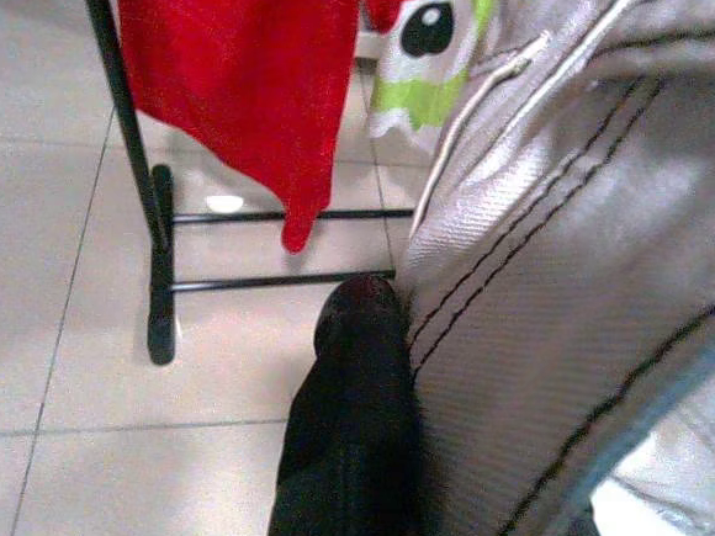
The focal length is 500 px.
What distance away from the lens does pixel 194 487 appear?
0.679 meters

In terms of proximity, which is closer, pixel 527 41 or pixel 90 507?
pixel 527 41

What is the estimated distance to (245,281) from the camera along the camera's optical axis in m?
0.840

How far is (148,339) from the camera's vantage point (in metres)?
0.754

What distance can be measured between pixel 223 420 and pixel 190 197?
424mm

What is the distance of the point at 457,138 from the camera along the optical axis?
0.330ft

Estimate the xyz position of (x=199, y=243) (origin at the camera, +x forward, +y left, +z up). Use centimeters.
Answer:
(86.7, 27.3, 4.2)

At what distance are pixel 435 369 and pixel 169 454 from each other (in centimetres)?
72.3

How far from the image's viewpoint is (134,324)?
0.771 metres

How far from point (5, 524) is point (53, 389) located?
0.167 m

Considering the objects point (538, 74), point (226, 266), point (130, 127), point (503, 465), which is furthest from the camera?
point (226, 266)

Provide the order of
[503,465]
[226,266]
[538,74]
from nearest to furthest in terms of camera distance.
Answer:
1. [503,465]
2. [538,74]
3. [226,266]

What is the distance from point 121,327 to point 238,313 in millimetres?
175

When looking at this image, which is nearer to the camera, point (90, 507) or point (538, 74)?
point (538, 74)

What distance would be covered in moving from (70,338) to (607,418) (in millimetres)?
827

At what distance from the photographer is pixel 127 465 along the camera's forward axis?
67.8cm

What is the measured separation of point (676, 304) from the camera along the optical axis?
0.214 ft

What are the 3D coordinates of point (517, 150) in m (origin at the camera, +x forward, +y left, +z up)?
(0.086, -0.027, 0.020)

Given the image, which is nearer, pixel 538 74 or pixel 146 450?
pixel 538 74

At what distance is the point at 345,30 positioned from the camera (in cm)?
45.4

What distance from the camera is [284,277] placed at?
85.2 cm

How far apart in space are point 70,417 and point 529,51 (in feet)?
2.541

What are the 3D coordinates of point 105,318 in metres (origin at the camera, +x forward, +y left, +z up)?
(0.768, 0.386, -0.078)
